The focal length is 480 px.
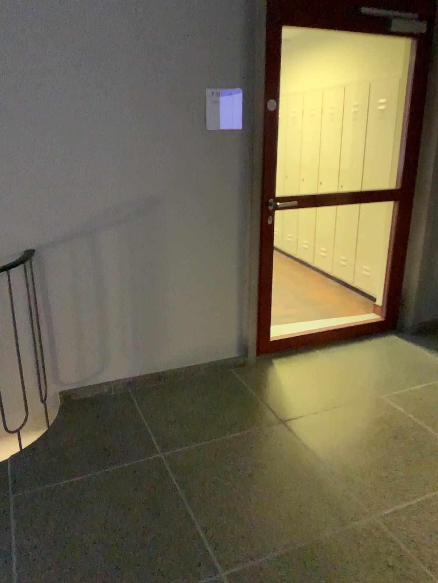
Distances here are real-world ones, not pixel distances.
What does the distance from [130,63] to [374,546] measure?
2.41 meters

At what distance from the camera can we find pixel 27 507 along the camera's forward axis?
200cm

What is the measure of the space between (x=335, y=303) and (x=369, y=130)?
1.53 meters

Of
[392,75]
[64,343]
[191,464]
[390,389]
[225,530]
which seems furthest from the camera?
[392,75]

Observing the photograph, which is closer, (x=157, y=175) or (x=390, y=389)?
(x=157, y=175)

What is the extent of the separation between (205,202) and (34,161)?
0.94m

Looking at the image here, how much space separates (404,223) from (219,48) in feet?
5.89

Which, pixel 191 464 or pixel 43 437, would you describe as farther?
pixel 43 437

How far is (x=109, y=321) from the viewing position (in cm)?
278

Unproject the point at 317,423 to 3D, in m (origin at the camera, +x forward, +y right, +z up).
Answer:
(2.56, 0.53, -0.74)

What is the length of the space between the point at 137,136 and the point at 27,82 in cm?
57

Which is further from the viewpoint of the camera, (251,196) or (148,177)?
(251,196)

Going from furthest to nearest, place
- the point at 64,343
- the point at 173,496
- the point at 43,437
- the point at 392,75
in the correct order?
the point at 392,75, the point at 64,343, the point at 43,437, the point at 173,496

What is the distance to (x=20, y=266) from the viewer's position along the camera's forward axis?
2.48 m

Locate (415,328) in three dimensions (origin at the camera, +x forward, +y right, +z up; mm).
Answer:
(3658, 1493, -325)

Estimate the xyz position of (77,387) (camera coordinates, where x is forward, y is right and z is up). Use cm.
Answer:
(283, -82, -60)

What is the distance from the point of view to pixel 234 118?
272 cm

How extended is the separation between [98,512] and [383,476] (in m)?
1.25

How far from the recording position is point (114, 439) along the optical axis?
8.01 feet

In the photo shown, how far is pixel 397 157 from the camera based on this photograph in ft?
11.1

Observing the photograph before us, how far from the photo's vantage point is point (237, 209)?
2906mm

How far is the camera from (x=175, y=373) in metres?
3.07

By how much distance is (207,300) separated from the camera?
2994 millimetres
